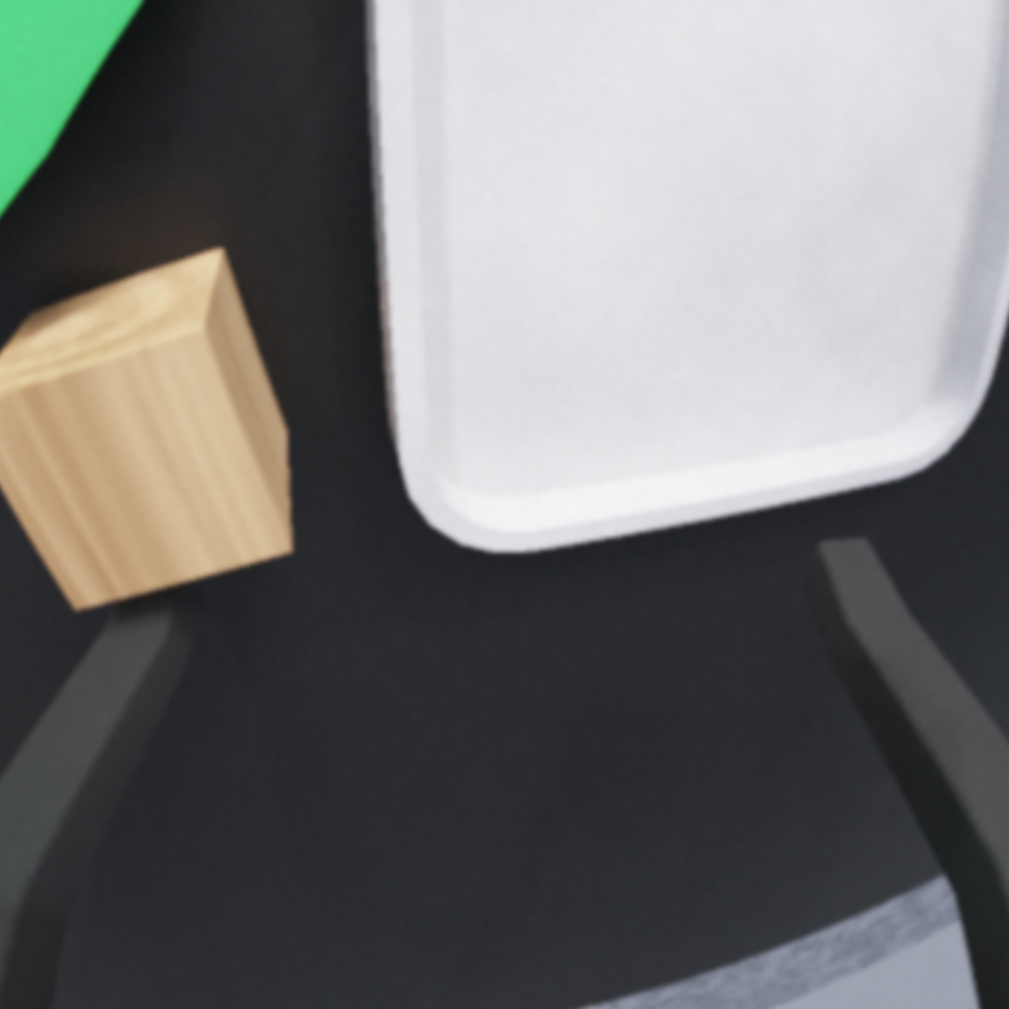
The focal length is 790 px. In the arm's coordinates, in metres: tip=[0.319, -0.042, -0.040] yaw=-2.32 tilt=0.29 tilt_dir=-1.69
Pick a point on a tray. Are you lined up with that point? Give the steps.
Tray: pixel (697, 110)
Spot straight below the gripper: (481, 525)
Error right in the image ~ 0.041 m
Error up in the image ~ 0.066 m
Image right, in the arm's axes = (cos(yaw), sin(yaw)) = (cos(-2.32), sin(-2.32)) = (-0.681, -0.732)
Image up, in the arm's axes = (-sin(yaw), cos(yaw)) = (0.732, -0.681)
Move = error right * image right + error up * image up = 0.041 * (-0.681, -0.732) + 0.066 * (0.732, -0.681) = (0.020, -0.075) m
Target = tip + move = (0.319, -0.042) + (0.020, -0.075) = (0.339, -0.117) m
Length of the move = sqrt(0.020**2 + (-0.075)**2) = 0.078 m
Lined up (within 0.02 m)? 0.078 >= 0.02, so no
